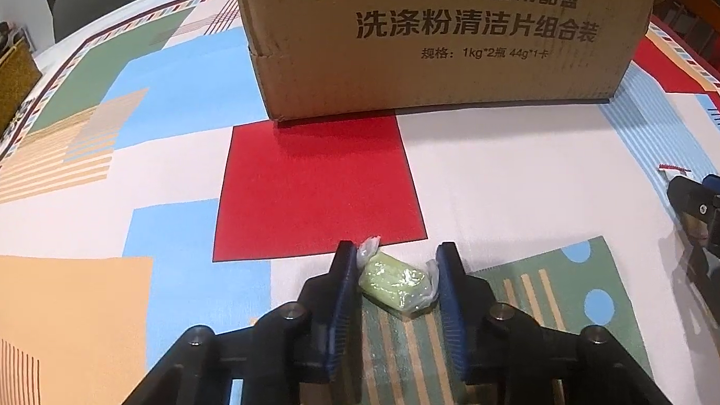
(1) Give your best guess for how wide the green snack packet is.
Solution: 1.8 cm
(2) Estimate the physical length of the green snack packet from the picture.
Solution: 2.8 cm
